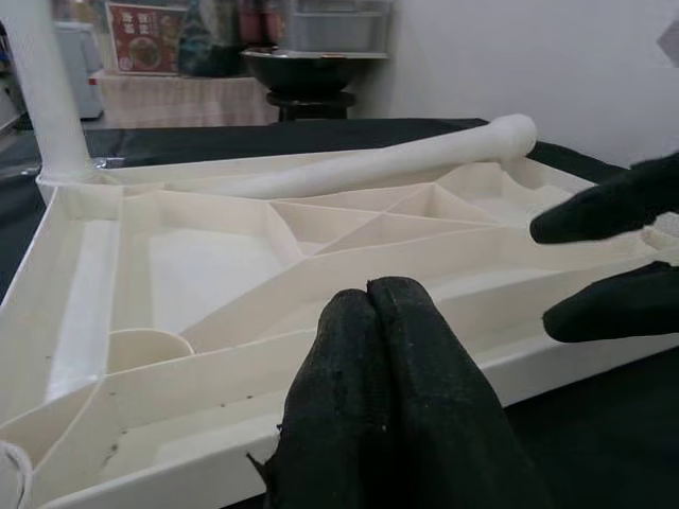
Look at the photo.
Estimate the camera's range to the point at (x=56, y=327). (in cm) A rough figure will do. 24
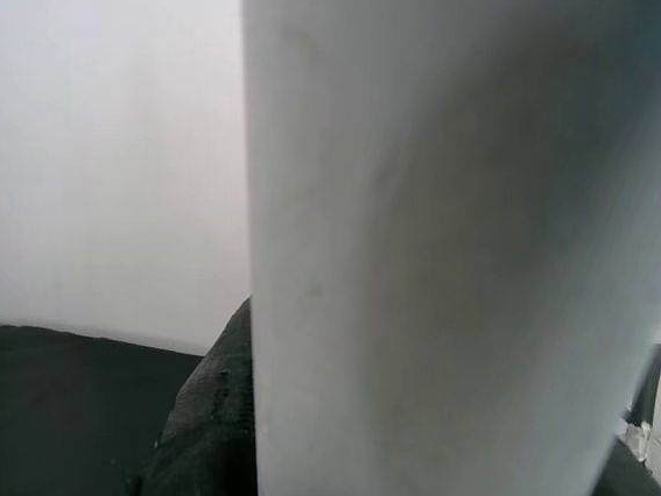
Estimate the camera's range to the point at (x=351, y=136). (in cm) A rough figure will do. 9
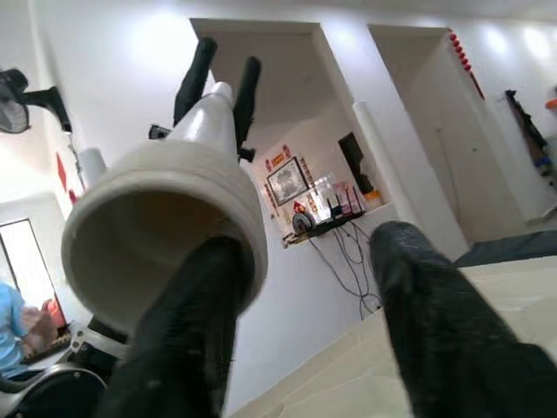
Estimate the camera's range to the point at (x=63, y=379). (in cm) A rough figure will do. 27
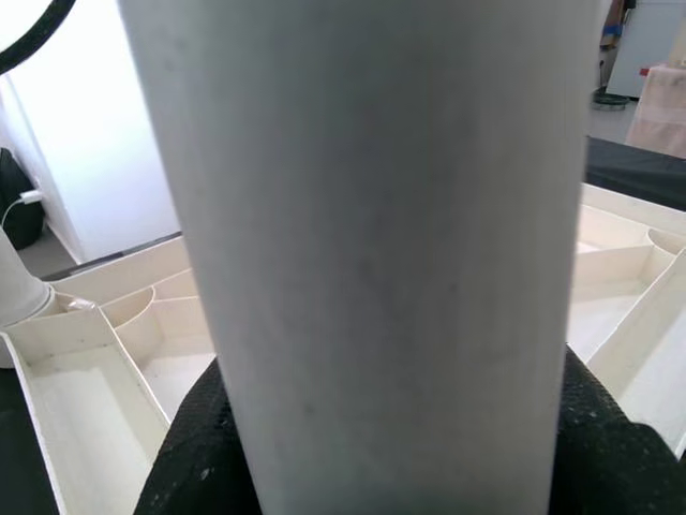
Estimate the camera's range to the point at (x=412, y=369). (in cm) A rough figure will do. 6
